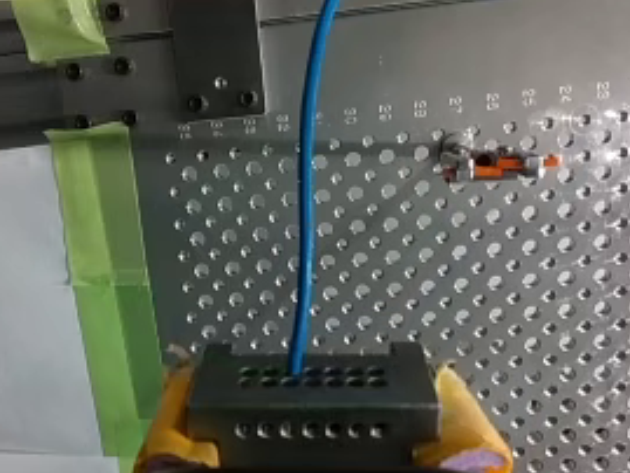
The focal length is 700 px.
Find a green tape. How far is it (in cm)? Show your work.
Location: (92, 153)
Endpoints: (78, 297), (148, 285)
Span in the image = √((148 − 78)² + (297 − 285)²) = 71 px
Physical span ≈ 4.6 cm
Depth = focal length × physical span / span in the image = 700 × 4.6 / 71 = 45.4 cm
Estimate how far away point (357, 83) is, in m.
0.405
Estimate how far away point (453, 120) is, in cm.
40.5
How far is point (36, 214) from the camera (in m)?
0.445
